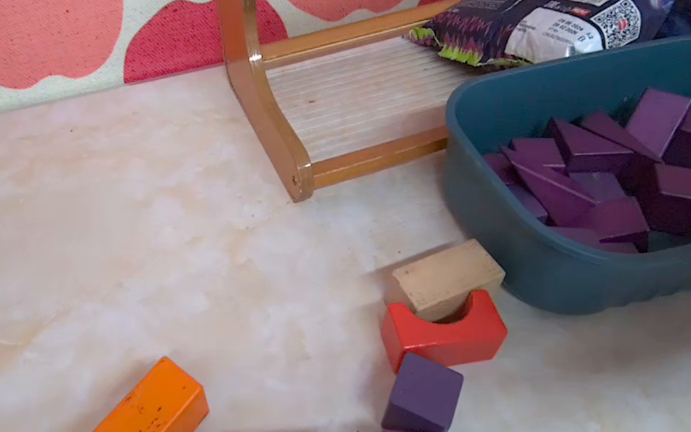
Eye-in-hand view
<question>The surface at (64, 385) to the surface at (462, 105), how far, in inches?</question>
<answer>12.0 in.</answer>
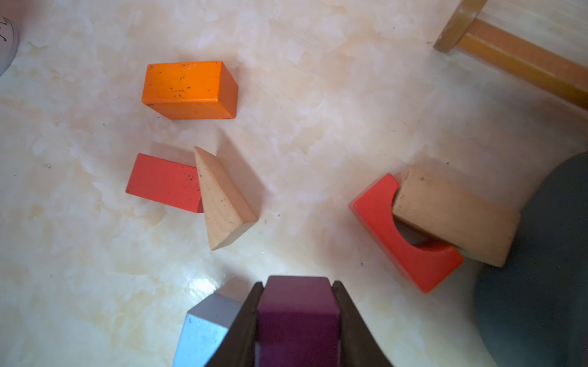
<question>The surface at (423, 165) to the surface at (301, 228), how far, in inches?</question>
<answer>3.8 in.</answer>
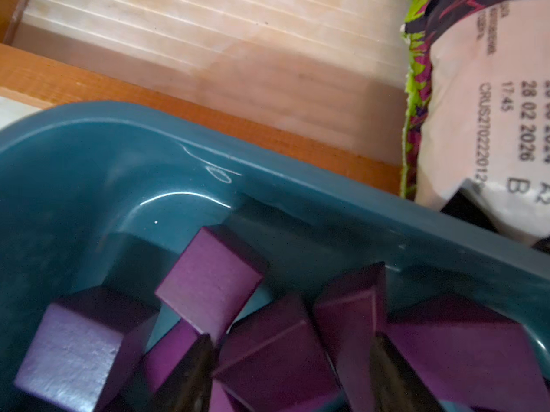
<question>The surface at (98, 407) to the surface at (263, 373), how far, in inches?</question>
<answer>2.5 in.</answer>
